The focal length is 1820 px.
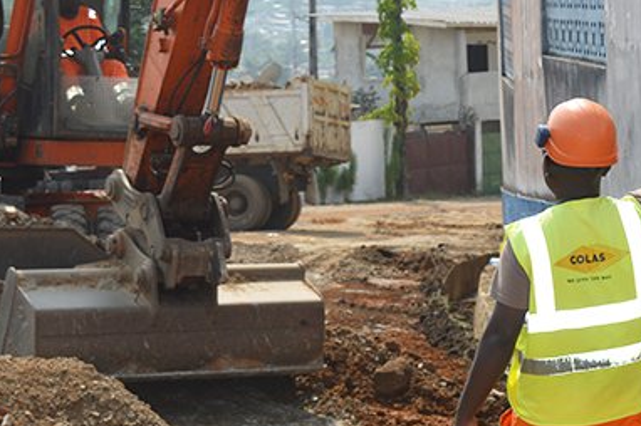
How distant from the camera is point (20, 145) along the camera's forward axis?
41.4ft

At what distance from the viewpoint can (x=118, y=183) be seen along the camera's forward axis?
384 inches

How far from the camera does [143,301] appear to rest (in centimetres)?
945

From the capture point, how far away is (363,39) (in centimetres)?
5424

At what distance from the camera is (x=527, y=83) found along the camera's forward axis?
40.4 ft

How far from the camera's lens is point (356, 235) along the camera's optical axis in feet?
81.8

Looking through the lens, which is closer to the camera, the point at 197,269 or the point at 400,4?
the point at 197,269

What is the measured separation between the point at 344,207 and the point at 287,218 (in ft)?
32.6

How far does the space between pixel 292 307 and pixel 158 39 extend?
5.37 ft

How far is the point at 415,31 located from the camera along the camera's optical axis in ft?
163

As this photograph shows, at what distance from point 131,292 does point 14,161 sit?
339 cm

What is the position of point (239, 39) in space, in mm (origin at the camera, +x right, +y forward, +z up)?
(-384, 8595, 820)

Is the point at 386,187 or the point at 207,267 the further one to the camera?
the point at 386,187

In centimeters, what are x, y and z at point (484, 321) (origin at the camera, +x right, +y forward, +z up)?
(106, 1181, -70)

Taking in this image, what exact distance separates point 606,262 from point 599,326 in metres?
0.19

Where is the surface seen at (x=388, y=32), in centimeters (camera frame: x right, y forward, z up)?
(163, 4369, 433)

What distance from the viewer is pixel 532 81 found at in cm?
1218

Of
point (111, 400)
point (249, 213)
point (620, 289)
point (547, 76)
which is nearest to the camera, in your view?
point (620, 289)

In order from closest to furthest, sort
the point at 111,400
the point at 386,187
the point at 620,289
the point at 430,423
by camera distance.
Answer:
1. the point at 620,289
2. the point at 111,400
3. the point at 430,423
4. the point at 386,187

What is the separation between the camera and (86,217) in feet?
41.9

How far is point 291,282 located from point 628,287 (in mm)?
4973

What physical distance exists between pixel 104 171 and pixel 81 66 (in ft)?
2.60

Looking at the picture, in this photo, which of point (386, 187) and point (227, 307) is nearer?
point (227, 307)
